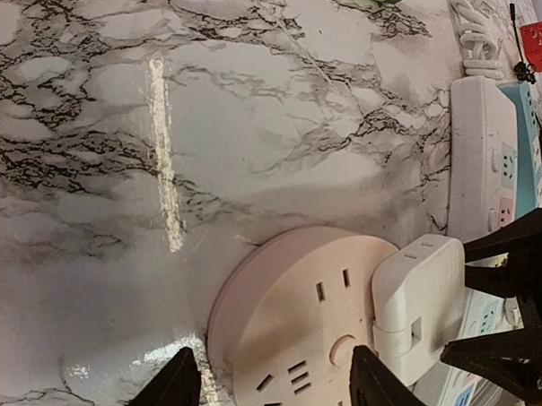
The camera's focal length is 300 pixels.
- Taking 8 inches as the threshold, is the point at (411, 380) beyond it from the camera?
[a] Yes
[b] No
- b
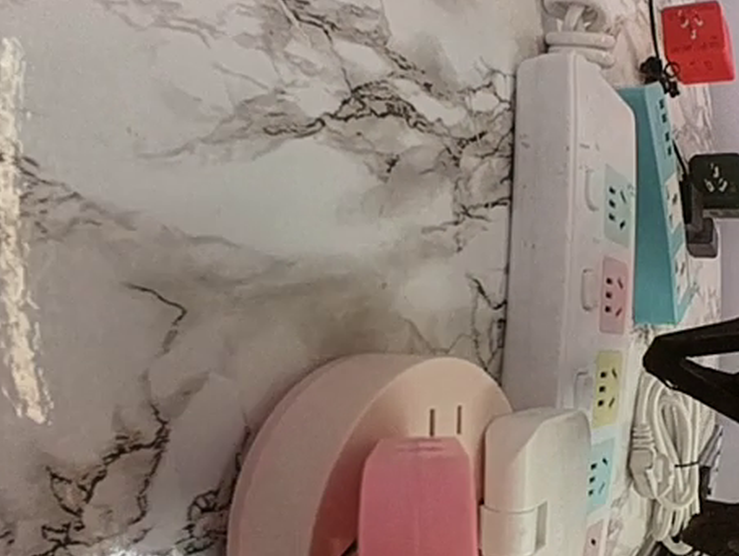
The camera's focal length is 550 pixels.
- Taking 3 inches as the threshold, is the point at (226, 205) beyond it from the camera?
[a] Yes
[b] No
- a
